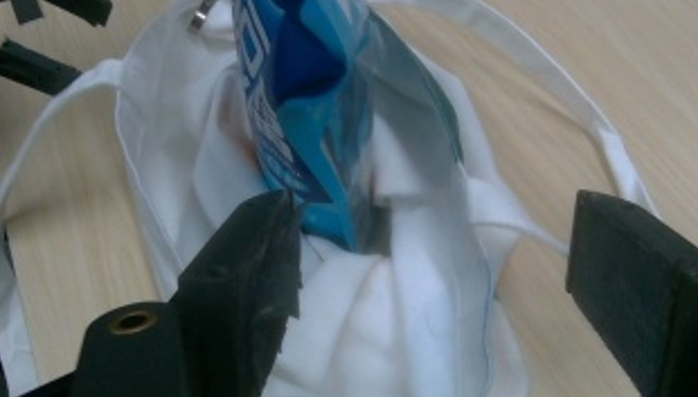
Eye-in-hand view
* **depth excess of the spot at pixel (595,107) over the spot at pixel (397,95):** 56 millimeters.
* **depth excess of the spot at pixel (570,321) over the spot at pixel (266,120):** 78 millimeters.
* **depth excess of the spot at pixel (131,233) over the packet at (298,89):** 151 millimeters.
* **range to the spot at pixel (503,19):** 343 millimeters.
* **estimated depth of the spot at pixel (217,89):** 328 millimeters.
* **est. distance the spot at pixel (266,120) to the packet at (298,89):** 28 millimeters.
